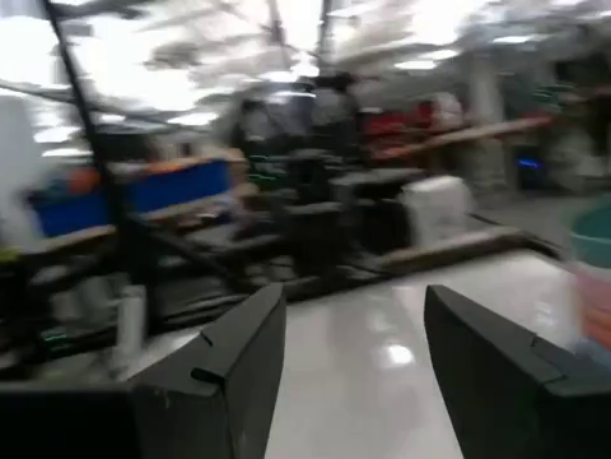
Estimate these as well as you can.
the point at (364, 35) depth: 170.2 inches
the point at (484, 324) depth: 3.1 inches
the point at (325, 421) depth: 15.2 inches
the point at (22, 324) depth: 29.1 inches
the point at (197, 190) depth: 85.4 inches
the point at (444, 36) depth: 171.9 inches
